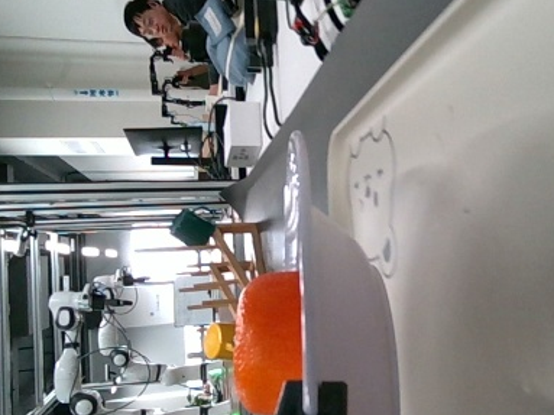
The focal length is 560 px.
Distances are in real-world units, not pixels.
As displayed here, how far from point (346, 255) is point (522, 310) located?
0.07 meters

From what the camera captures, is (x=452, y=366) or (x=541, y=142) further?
(x=452, y=366)

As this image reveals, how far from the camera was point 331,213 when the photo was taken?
1.457 ft

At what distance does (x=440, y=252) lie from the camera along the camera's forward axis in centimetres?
25.4

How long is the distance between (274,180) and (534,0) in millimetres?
711

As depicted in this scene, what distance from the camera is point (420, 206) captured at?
277 mm

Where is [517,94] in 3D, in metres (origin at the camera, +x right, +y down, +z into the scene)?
(0.084, -0.040, 0.189)

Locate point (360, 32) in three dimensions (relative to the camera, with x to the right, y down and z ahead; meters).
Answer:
(0.059, -0.122, 0.389)

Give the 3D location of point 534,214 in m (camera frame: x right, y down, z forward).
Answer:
(0.086, 0.002, 0.179)

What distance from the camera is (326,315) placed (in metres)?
0.17

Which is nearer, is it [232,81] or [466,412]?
[466,412]

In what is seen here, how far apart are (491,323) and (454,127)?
0.279ft

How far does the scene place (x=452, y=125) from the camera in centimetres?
24.1

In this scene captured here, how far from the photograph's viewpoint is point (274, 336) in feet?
0.68

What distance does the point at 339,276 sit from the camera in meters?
0.18

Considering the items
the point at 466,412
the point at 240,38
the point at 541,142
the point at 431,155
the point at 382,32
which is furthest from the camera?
the point at 240,38

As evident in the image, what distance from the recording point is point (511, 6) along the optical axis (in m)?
0.19

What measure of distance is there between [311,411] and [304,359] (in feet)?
0.05

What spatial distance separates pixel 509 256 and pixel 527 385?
4.5 cm

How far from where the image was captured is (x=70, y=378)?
2641mm

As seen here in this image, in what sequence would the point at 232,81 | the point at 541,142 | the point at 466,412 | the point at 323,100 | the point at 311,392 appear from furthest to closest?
the point at 232,81
the point at 323,100
the point at 466,412
the point at 541,142
the point at 311,392

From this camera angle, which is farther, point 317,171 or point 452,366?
point 317,171

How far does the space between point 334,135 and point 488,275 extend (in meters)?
0.23
